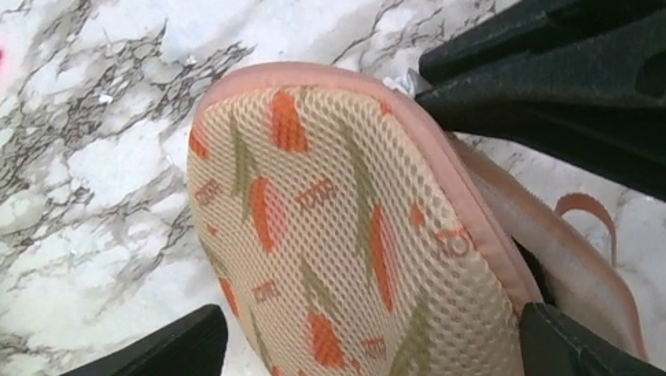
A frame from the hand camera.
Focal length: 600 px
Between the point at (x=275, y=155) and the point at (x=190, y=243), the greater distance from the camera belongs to the point at (x=190, y=243).
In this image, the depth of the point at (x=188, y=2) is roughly 0.370 meters.
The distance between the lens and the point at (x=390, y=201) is 0.150 meters.
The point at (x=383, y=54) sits 0.334 meters from the camera.
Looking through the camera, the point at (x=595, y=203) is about 0.285 meters away.
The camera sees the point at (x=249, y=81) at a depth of 0.188 meters.
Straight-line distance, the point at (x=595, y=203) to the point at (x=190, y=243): 0.215 meters.
